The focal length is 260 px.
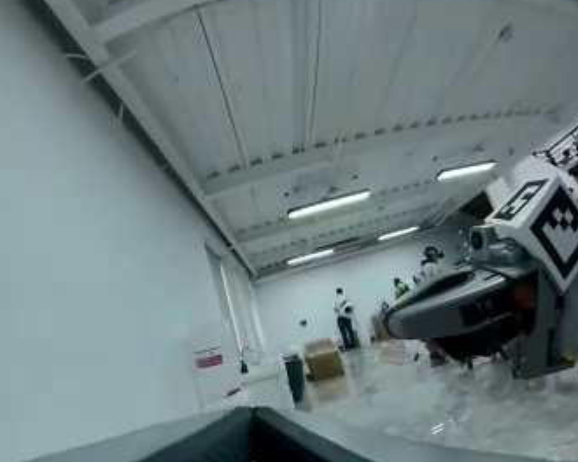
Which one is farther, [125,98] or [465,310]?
[125,98]

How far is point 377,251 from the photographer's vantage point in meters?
5.585

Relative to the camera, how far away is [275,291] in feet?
16.940

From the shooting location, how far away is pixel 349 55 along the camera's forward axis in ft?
6.392

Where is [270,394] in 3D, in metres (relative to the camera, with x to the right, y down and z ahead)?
(-0.141, 1.537, 2.179)

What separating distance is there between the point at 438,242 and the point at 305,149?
14.469 feet

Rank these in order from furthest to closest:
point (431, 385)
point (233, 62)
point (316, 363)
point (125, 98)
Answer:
1. point (316, 363)
2. point (431, 385)
3. point (233, 62)
4. point (125, 98)

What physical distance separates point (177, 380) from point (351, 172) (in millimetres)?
3402

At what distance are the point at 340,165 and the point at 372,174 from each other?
751mm

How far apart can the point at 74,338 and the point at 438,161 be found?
510.5cm

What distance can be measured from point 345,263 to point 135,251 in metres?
4.680

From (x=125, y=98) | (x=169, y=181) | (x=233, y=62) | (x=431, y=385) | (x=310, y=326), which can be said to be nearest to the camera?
(x=125, y=98)

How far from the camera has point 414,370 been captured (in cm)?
335.1

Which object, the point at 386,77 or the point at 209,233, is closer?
the point at 386,77

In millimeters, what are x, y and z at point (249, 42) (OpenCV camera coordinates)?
(-221, -1254, 1605)

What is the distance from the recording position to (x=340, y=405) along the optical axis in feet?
9.285

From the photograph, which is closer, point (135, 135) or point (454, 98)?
point (135, 135)

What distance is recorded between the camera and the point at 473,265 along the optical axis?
24.6 cm

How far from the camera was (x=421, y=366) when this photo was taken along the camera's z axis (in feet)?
11.185

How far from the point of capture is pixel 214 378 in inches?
51.96

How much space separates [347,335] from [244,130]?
4.515 metres

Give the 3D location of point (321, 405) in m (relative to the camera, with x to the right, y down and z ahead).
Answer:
(0.484, 2.233, 2.972)

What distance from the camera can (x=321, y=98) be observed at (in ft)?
7.623
